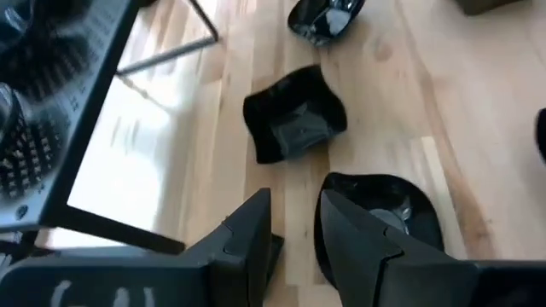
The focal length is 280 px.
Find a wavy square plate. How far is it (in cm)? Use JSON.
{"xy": [293, 128], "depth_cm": 29.2}
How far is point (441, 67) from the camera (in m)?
0.261
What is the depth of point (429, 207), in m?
0.192
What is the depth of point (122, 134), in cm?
40.3
